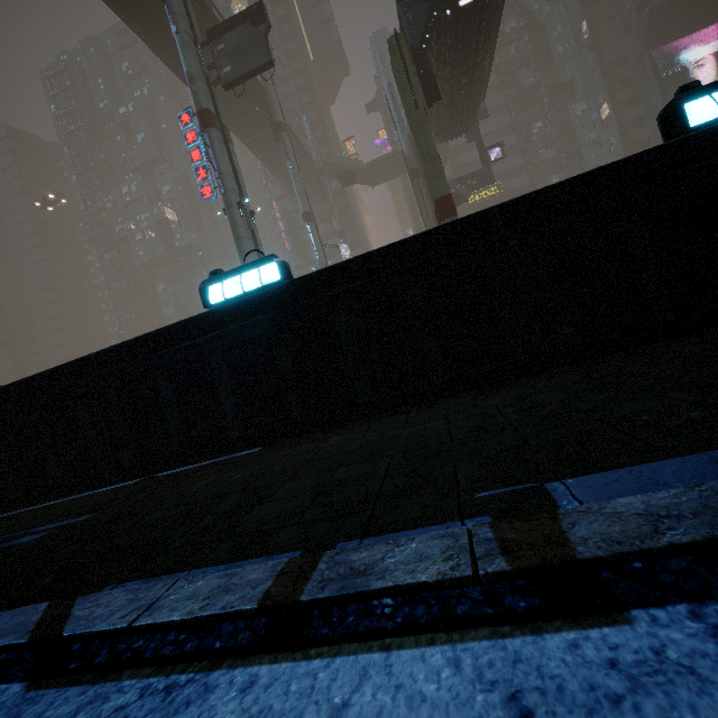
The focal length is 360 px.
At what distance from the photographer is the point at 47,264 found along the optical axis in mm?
75250

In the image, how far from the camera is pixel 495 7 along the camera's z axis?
1941 cm

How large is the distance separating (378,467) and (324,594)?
4.12 ft

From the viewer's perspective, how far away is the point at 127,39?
68.0m

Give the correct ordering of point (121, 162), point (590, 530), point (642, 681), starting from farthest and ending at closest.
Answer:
point (121, 162) → point (590, 530) → point (642, 681)

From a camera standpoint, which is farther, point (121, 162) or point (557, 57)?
point (121, 162)

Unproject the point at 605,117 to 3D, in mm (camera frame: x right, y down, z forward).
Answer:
(34790, -34156, 50719)

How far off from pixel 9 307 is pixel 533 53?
354ft

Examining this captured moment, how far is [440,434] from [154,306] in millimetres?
78842

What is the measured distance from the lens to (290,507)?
2.10 metres

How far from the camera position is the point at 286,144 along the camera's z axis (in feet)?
113

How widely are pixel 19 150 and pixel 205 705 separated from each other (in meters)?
114

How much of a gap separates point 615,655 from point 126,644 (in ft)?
4.92

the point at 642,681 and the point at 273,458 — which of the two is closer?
the point at 642,681

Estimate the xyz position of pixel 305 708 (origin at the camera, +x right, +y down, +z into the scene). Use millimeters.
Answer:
(-117, 769, 790)

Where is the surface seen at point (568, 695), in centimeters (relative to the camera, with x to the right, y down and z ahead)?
(38, 62, 66)

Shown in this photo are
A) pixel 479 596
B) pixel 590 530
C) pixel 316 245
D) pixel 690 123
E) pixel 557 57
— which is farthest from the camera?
pixel 557 57

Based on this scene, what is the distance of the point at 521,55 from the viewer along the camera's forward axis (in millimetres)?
52594

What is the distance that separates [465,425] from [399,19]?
25.1 meters

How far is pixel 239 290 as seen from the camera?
4.82 m

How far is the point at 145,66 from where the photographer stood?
221ft

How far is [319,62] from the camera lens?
61906 millimetres

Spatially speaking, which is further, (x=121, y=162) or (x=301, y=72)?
(x=121, y=162)
